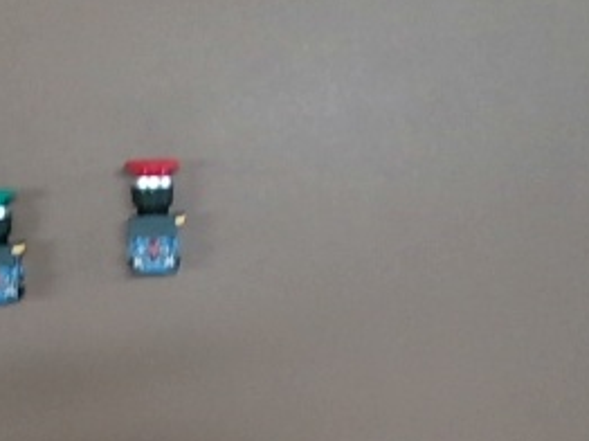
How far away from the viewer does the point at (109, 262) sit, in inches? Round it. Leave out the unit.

25

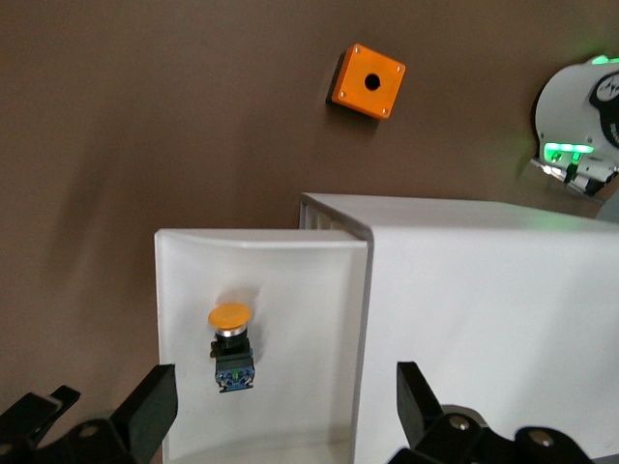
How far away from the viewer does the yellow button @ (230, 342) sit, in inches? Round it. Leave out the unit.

13

